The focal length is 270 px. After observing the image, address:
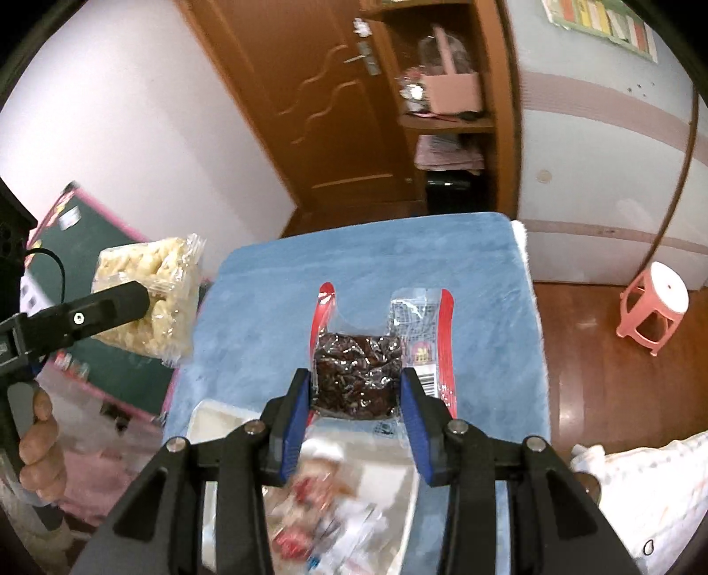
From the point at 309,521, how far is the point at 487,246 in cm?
48.0

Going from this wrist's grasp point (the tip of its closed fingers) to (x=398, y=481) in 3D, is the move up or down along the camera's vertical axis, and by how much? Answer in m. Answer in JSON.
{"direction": "down", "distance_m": 0.175}

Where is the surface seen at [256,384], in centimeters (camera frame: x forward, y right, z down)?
(41.0, -16.1, 13.2)

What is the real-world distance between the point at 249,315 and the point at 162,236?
768 mm

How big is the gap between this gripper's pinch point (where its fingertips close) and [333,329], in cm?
2.7

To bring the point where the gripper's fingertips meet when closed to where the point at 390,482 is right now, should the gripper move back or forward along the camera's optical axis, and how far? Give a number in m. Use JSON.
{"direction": "forward", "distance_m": 0.143}

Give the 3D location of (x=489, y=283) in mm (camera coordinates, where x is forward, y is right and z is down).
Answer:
(372, 203, -31)

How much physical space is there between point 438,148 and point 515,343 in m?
0.944

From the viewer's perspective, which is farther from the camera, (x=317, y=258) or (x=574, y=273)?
(x=574, y=273)

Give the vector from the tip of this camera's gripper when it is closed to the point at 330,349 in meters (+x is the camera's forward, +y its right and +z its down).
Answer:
(-0.011, -0.012, -0.017)

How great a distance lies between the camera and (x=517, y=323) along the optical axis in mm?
325

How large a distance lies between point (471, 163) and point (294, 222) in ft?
4.056

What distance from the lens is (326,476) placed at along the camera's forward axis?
269 mm

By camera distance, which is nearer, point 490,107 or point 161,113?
point 490,107

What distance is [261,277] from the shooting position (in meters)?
0.550

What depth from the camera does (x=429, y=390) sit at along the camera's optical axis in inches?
4.91

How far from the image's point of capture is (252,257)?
0.602m

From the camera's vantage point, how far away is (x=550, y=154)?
1.759 feet

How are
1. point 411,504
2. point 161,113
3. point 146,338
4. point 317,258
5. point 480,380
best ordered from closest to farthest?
1. point 146,338
2. point 411,504
3. point 480,380
4. point 317,258
5. point 161,113

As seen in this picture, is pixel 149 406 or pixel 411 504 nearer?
pixel 411 504

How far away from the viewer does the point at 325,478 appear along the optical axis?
0.858 feet

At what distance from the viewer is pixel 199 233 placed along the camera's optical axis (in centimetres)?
108.1

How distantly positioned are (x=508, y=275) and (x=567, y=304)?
0.881 metres

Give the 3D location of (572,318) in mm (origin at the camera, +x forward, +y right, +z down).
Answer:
(876, 925, 59)

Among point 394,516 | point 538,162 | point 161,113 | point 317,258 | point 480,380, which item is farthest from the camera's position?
point 161,113

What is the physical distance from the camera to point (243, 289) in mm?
549

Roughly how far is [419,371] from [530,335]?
0.277 meters
